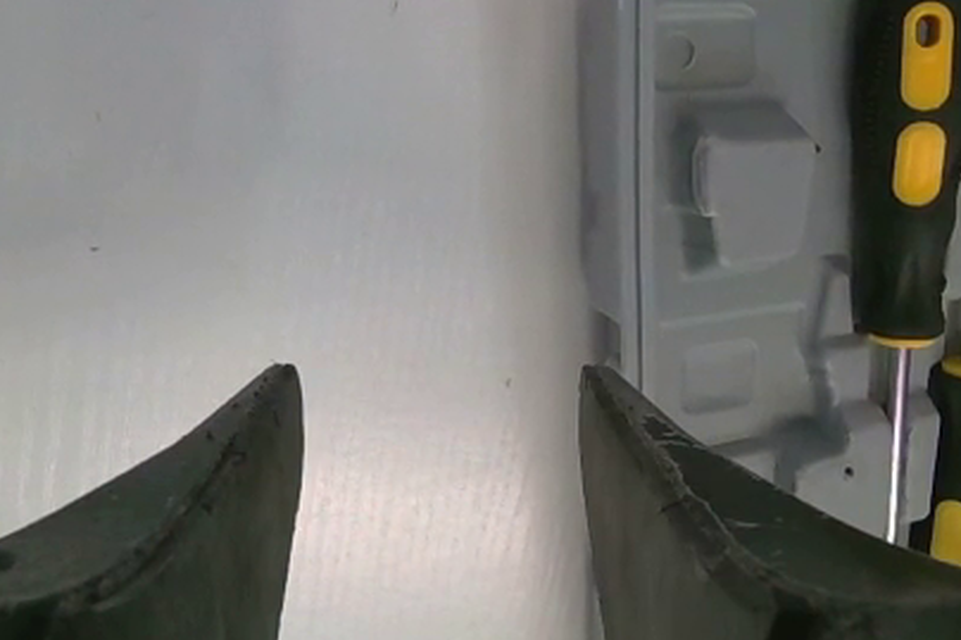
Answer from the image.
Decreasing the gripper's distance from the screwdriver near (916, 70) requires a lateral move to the right.
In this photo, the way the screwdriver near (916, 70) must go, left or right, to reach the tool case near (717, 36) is left.
